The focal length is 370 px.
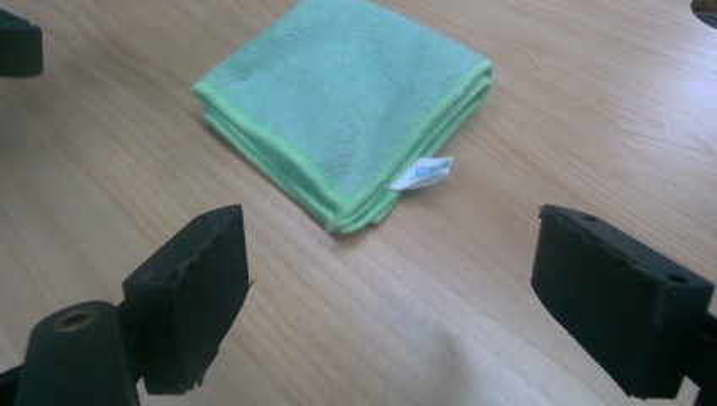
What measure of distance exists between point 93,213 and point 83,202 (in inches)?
0.43

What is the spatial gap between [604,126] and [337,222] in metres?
0.16

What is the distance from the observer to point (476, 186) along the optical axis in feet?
0.61

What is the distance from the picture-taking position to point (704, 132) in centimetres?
19.8

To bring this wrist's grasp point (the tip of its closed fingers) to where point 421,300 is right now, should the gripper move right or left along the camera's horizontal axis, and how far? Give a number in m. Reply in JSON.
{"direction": "right", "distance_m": 0.019}

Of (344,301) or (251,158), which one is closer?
(344,301)

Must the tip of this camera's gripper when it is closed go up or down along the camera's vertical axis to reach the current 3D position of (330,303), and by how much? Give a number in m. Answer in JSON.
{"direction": "down", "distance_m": 0.037}

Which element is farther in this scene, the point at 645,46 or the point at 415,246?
the point at 645,46

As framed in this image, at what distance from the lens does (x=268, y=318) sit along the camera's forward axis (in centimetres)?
15.7

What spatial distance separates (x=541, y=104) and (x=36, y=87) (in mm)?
320

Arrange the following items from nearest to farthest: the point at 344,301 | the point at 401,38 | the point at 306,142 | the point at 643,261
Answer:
the point at 643,261
the point at 344,301
the point at 306,142
the point at 401,38

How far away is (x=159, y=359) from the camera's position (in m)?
0.06

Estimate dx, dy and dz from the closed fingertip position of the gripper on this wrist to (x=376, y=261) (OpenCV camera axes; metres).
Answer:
(0.000, 0.020, 0.056)

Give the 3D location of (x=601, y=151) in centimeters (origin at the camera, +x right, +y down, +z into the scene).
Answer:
(13.0, -2.7, 19.5)

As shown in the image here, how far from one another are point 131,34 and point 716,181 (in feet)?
1.22

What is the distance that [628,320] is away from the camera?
0.07 metres

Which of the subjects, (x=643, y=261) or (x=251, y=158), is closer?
(x=643, y=261)

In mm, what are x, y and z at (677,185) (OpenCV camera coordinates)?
(160, -9, 182)

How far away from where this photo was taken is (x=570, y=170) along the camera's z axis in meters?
0.19

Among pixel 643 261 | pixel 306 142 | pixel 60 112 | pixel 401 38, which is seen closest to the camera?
pixel 643 261

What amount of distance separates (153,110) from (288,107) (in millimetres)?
94

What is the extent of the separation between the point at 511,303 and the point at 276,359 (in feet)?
0.33

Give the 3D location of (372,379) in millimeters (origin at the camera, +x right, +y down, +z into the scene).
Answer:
(6, 69, 144)

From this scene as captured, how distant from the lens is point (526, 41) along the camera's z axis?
0.24m

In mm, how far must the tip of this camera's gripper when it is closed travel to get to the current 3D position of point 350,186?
60

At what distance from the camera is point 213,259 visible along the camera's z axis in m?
0.07

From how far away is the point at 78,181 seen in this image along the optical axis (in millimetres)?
199
